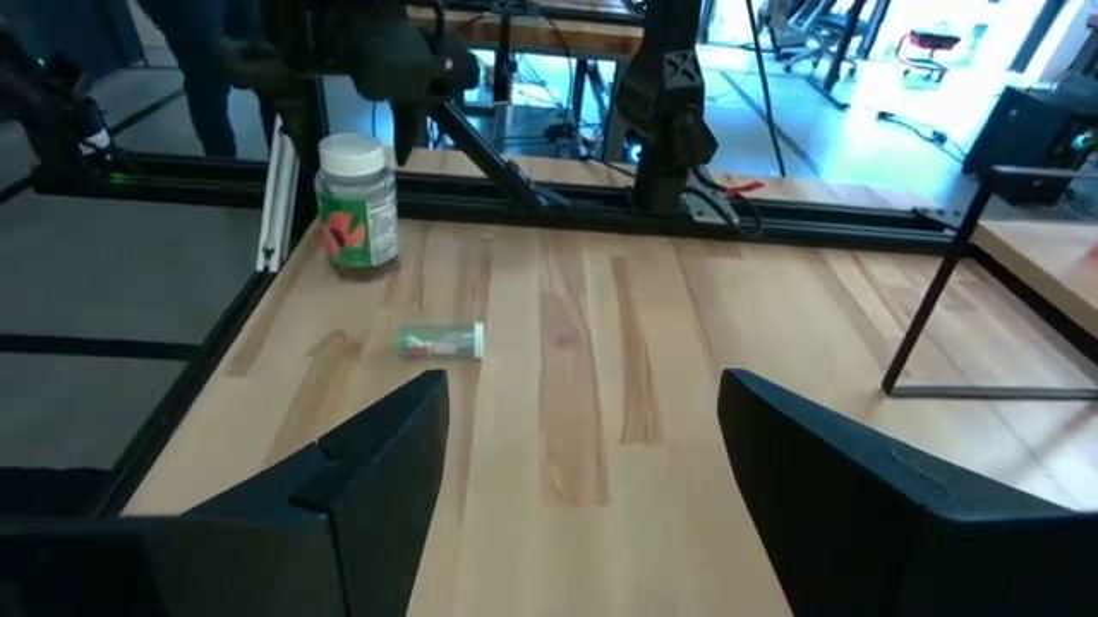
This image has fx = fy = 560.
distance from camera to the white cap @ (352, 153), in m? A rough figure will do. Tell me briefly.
The distance between the lens and the white cap @ (352, 153) is 0.43 metres.
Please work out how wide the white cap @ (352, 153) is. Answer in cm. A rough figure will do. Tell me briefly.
The white cap @ (352, 153) measures 5 centimetres across.
